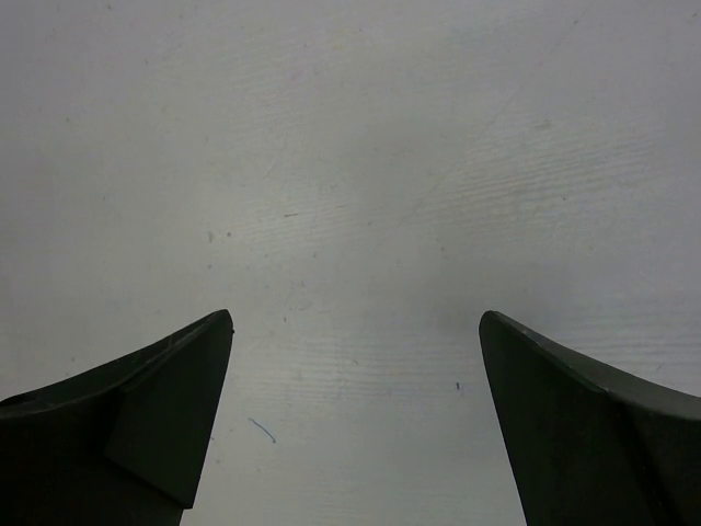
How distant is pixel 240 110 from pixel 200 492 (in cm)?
27.0

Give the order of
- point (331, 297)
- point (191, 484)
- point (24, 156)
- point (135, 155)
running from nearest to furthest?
1. point (191, 484)
2. point (331, 297)
3. point (135, 155)
4. point (24, 156)

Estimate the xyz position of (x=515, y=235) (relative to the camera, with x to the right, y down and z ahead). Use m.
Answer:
(0.082, -0.018, 0.226)

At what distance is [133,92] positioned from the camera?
30.6 cm

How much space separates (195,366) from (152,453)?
0.027 meters

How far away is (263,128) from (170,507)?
0.739 ft

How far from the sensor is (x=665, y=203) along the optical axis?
20.2 centimetres

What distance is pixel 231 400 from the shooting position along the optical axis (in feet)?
0.969

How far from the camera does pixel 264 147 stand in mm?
273

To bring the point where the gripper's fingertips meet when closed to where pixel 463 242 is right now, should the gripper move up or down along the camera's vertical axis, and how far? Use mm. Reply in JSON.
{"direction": "up", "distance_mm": 33}

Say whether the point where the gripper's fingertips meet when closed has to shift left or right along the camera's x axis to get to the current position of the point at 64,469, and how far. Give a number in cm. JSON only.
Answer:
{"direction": "left", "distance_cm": 4.4}

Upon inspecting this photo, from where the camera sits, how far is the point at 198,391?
4.64 inches

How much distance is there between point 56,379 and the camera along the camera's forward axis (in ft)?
1.167

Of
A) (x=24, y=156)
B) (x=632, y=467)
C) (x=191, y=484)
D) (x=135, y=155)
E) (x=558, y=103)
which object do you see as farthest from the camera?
(x=24, y=156)

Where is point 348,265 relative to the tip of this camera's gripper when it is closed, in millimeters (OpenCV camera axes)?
(-5, -20, 110)

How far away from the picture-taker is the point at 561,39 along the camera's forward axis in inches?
8.32

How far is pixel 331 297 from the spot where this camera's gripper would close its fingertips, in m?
0.116

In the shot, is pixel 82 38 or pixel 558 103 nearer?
pixel 558 103

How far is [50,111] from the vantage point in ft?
1.101

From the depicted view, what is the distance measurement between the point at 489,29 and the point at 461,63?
0.021 metres

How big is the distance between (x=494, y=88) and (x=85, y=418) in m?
0.226

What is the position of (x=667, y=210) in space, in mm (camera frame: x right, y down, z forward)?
(146, -28, 202)

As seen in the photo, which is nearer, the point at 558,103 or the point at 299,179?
the point at 558,103

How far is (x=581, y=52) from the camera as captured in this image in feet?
0.686

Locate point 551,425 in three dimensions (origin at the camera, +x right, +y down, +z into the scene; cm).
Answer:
(4.3, 3.5, 9.5)

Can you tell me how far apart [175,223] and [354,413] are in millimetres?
178

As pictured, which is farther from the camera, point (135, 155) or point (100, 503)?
point (135, 155)
